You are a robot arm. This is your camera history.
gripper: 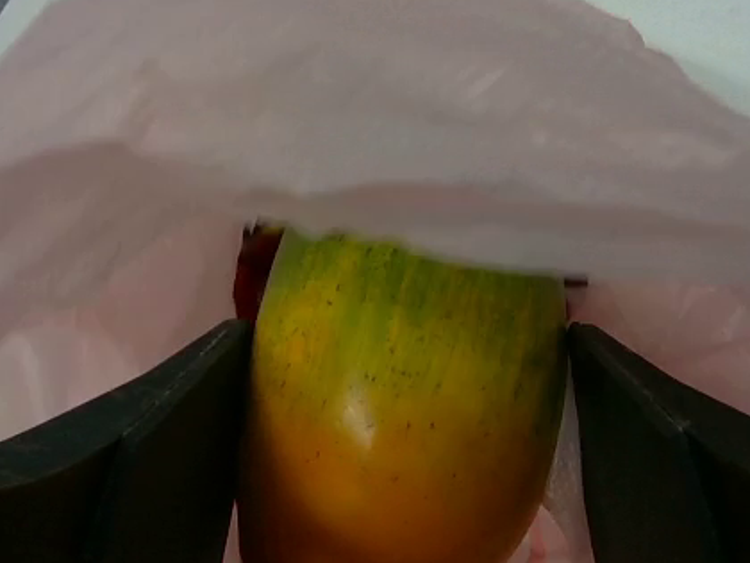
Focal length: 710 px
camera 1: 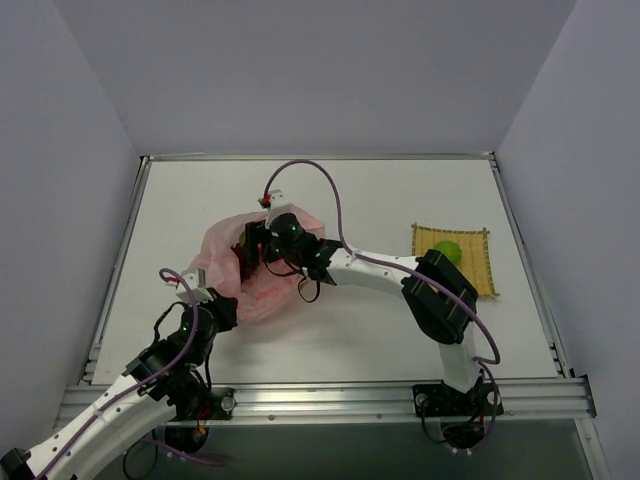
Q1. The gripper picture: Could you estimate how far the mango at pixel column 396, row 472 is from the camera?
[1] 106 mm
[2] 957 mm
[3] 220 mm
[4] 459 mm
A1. 1

